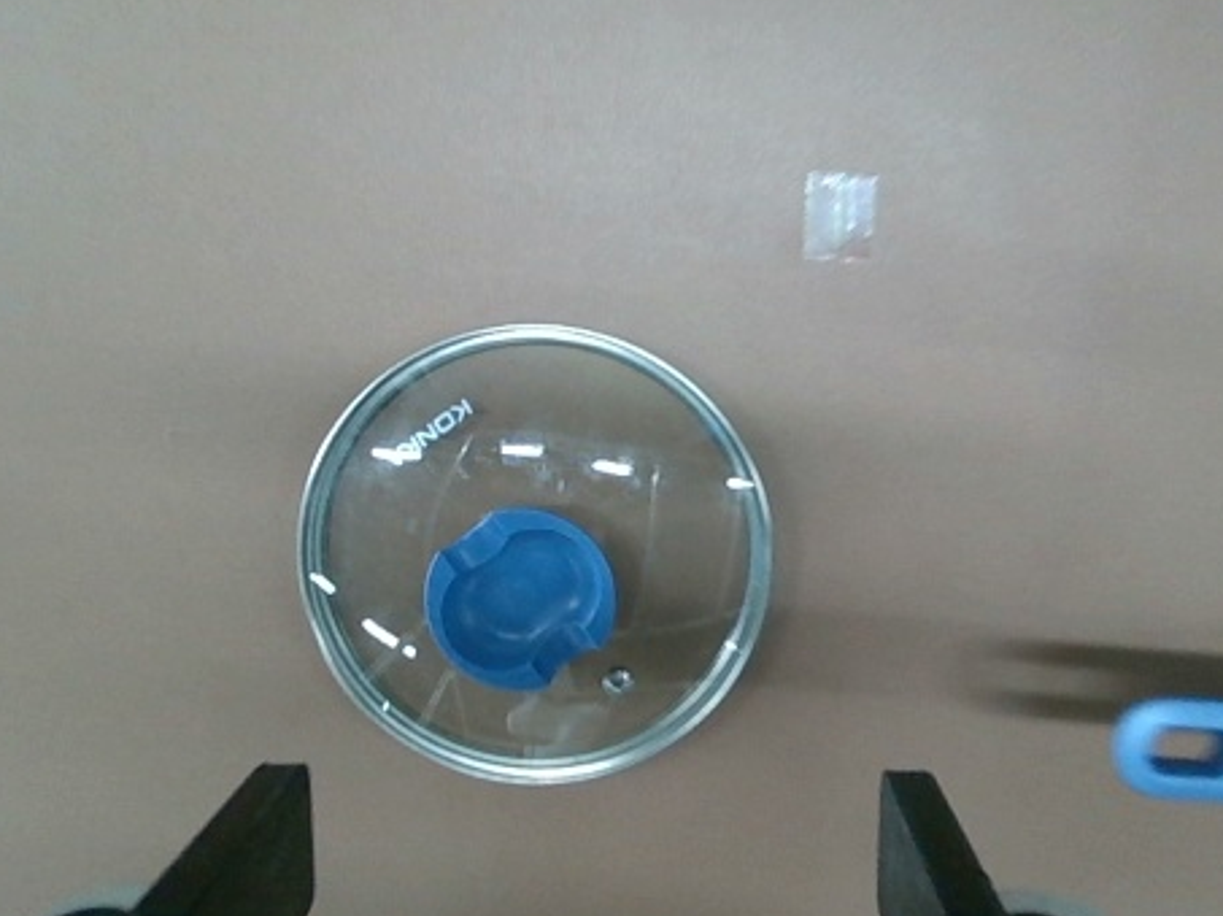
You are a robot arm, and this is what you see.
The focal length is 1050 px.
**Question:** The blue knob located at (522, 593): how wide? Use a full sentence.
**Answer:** The real width of the blue knob located at (522, 593) is roughly 59 millimetres.

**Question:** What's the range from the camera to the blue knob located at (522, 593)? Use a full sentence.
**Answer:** The photo places the blue knob located at (522, 593) at a depth of 336 millimetres.

